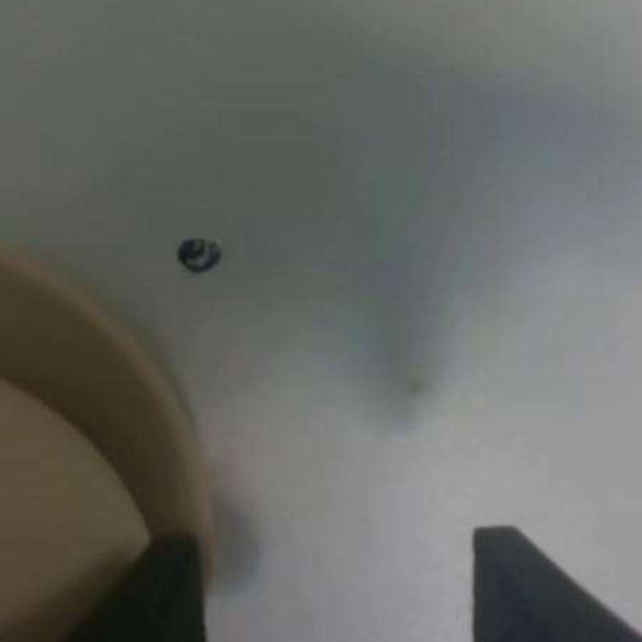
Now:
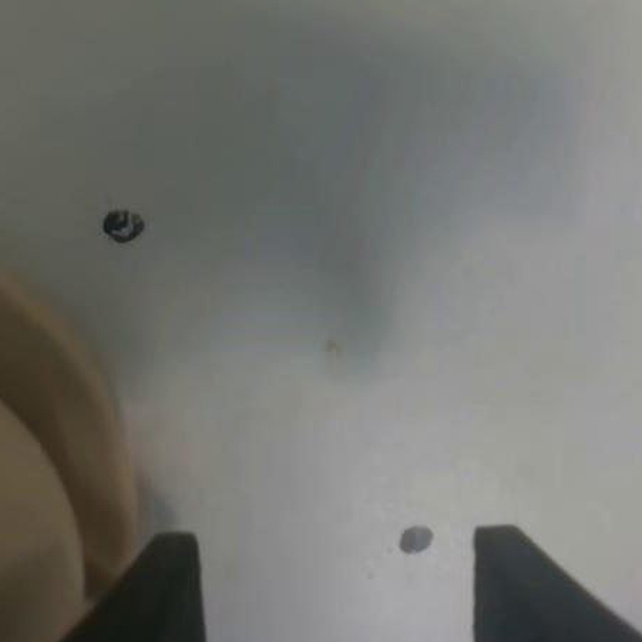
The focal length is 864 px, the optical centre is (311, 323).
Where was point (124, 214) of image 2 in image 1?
[200, 243]
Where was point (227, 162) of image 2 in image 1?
[309, 193]
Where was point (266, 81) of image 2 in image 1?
[354, 110]
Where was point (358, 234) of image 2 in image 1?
[442, 269]
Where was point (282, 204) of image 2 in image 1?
[365, 236]
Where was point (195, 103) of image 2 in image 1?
[279, 130]
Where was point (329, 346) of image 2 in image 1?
[407, 385]
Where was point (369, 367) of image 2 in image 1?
[448, 408]
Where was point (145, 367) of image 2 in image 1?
[216, 400]
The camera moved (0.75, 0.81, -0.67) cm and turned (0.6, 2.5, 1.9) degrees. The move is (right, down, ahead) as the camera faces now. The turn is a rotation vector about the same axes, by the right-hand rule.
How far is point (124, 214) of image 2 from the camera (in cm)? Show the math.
Same point in image 1: (200, 243)
Lens distortion: small
With the camera's turn undone = (200, 243) rotated by (-0.6, -2.5, -1.9) degrees = (159, 256)
Parallax in y = 256 - 214 = 42 px
Pixels from centre = 256 - 323 = -67 px
Depth = (focal length * move down - pixels from centre * move ahead) / parallax = (864 * 0.81 - (-67) * (-0.67)) / 42 = (699.84 - 44.89) / 42 = 654.95 / 42 = 15.6 cm
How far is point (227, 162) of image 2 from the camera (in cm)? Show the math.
Same point in image 1: (309, 193)
Lens distortion: small
With the camera's turn undone = (309, 193) rotated by (-0.6, -2.5, -1.9) degrees = (267, 203)
Parallax in y = 203 - 162 = 41 px
Pixels from centre = 203 - 323 = -120 px
Depth = (focal length * move down - pixels from centre * move ahead) / parallax = (864 * 0.81 - (-120) * (-0.67)) / 41 = (699.84 - 80.4) / 41 = 619.44 / 41 = 15.1 cm
